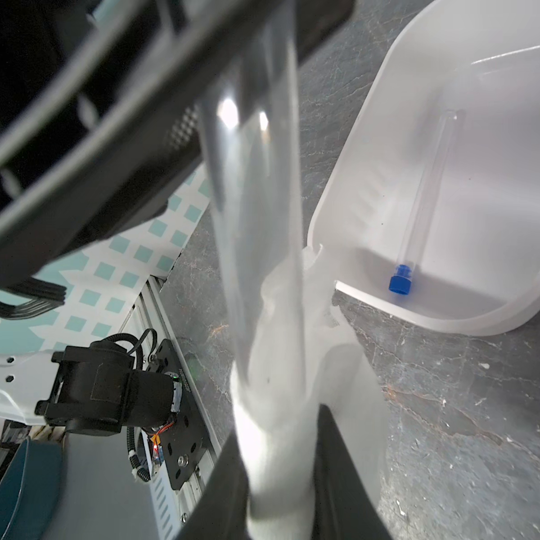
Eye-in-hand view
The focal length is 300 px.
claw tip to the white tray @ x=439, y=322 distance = 4.4 inches
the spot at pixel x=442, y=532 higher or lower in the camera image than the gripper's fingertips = lower
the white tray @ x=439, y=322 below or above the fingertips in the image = above
